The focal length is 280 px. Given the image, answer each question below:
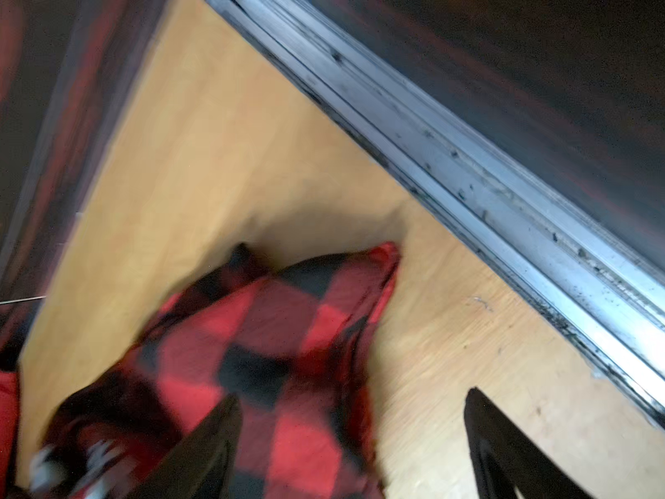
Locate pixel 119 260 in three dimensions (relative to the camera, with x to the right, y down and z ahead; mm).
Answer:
(-229, 11, 314)

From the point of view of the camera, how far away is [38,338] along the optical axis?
408 millimetres

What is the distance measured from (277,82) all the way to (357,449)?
242 millimetres

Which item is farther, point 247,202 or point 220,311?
point 247,202

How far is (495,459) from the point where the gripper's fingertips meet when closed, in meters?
0.05

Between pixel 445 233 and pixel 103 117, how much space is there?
0.39 m

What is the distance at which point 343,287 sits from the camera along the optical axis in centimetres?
16.1

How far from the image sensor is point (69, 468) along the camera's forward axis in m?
0.18

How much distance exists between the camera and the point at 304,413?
152mm

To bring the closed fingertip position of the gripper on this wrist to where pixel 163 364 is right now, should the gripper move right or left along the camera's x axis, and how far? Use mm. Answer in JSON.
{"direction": "left", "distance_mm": 100}

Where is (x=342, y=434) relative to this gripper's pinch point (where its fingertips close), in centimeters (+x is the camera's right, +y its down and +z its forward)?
(0.2, 4.3, 5.4)

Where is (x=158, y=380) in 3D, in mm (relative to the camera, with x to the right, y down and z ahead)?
(-101, 72, 170)

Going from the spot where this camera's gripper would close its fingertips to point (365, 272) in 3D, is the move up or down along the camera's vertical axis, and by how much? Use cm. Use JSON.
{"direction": "up", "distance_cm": 3.6}

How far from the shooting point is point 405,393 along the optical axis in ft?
0.56

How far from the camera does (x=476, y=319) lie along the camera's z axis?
15.3 centimetres

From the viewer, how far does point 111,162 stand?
0.32 metres

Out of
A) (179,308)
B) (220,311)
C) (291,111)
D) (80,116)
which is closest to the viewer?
(220,311)

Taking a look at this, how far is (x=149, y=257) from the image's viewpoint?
28.9 cm

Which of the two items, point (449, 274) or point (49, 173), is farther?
point (49, 173)

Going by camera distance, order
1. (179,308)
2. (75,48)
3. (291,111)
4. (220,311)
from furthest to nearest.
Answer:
(75,48) > (179,308) > (291,111) > (220,311)

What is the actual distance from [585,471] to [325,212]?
0.19 m

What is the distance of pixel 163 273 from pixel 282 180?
15.8 cm

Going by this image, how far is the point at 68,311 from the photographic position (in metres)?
0.37

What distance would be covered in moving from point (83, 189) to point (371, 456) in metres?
0.42

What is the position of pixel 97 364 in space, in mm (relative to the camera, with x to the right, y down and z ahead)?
(-266, 123, 333)

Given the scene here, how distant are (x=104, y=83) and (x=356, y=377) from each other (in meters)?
0.38
